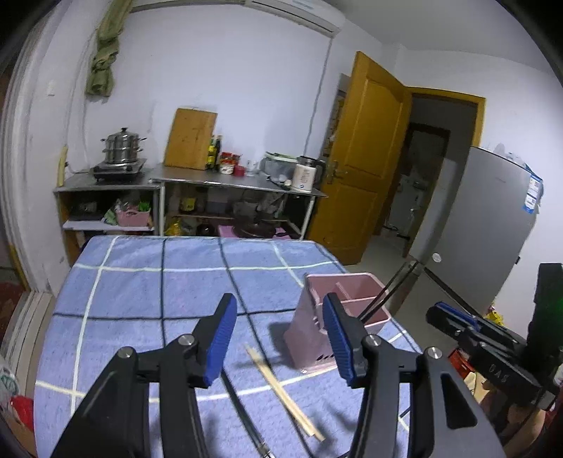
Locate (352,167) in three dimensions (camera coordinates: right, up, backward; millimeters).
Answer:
(595, 603, -1606)

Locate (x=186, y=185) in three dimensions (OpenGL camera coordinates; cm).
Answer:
(-65.0, 40.1, -140.8)

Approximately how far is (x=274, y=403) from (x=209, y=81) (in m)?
1.765

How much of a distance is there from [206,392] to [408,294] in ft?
4.234

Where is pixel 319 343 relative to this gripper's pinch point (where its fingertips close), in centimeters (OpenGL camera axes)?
(6.0, -11.0, -15.3)

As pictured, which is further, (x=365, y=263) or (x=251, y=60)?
(x=365, y=263)

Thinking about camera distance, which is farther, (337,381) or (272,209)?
(272,209)

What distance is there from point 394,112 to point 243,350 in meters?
2.085

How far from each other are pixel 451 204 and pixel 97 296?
3293 mm

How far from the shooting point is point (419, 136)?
2.617m

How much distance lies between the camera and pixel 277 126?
1.573m

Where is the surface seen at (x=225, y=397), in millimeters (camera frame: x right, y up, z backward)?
(-76, -223, -245)

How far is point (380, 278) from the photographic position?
2.121m

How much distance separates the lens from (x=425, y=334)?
3.333 feet

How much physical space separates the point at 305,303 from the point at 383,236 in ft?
11.747

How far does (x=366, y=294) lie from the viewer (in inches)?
14.88

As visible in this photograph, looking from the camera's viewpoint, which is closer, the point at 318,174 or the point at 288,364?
the point at 288,364

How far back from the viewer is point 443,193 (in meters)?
2.251

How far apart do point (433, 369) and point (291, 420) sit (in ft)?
0.915

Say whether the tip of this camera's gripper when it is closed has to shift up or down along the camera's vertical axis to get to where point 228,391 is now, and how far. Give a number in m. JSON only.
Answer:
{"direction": "down", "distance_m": 0.183}

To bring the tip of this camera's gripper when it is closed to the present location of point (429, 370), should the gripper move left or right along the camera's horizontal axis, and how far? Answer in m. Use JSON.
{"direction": "right", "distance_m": 0.052}

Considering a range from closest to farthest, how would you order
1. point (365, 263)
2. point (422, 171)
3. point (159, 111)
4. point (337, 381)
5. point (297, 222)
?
point (337, 381) < point (159, 111) < point (297, 222) < point (365, 263) < point (422, 171)

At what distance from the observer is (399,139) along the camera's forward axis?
5.446 feet

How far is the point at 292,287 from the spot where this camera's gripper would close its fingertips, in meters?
0.397

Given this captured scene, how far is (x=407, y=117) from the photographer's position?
61.71 inches

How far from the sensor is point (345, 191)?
1697 millimetres

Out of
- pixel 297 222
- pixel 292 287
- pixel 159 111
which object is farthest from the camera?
pixel 297 222
